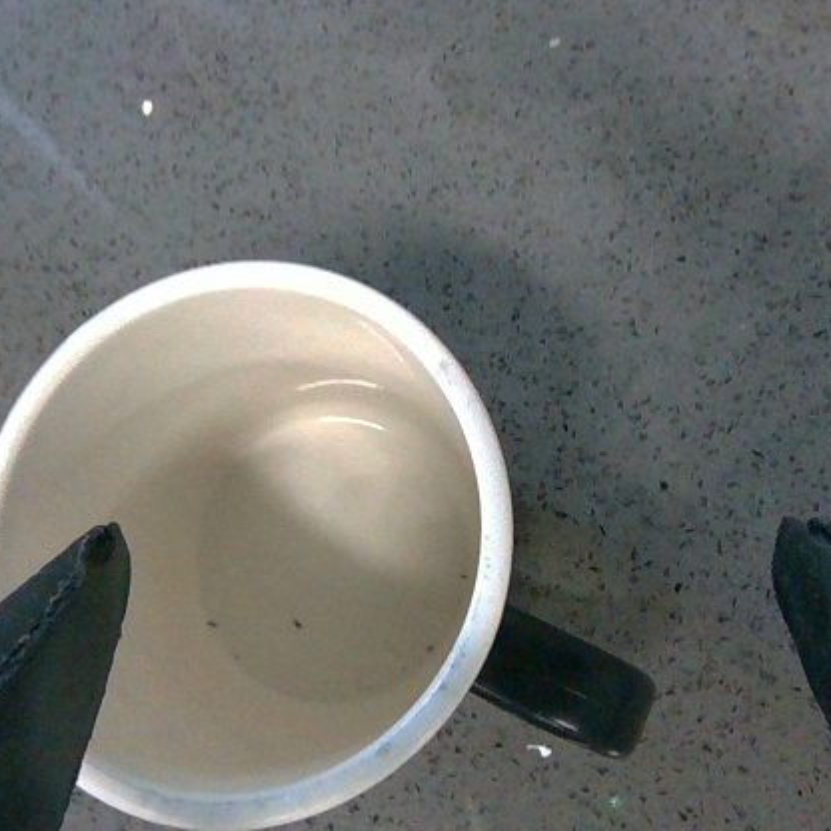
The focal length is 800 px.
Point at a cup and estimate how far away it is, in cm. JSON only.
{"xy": [244, 542], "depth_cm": 22.4}
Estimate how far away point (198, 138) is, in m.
0.28
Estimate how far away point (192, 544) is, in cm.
21.6
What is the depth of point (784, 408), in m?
0.22
